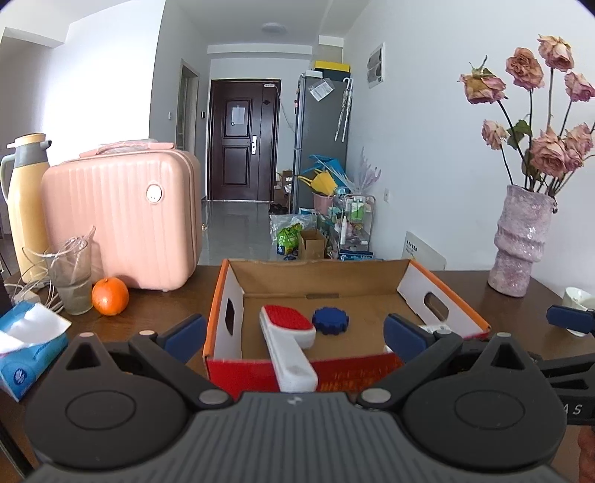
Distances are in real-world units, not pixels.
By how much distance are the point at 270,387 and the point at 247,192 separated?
461.2 cm

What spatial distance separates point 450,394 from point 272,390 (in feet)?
0.741

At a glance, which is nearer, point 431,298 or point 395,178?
point 431,298

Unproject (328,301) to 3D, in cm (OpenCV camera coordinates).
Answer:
(5.4, 9.1, 46.5)

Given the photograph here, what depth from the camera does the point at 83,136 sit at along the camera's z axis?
2.079 meters

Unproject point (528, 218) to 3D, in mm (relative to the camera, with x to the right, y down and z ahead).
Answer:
(482, -62, 425)

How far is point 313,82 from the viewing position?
256.6cm

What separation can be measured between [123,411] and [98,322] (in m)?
0.404

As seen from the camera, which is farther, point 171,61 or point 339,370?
point 171,61

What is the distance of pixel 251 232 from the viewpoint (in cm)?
323.9

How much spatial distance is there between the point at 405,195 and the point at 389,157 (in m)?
0.371

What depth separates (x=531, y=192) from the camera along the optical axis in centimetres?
40.8

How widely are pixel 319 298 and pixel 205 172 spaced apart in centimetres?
440.6

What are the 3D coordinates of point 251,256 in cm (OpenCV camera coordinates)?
(-42.3, 8.3, 258.6)

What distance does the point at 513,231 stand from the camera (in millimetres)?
458

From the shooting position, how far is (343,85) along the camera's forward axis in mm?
2586

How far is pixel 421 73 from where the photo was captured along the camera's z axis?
1.219 meters

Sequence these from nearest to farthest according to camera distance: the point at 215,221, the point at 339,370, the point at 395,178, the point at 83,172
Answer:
the point at 339,370
the point at 83,172
the point at 395,178
the point at 215,221

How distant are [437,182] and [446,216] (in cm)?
18.1

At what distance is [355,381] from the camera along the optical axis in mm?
257

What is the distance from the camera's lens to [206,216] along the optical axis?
3725 mm

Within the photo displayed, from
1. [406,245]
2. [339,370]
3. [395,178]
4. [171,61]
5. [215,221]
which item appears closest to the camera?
[339,370]

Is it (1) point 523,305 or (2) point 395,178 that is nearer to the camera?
(1) point 523,305
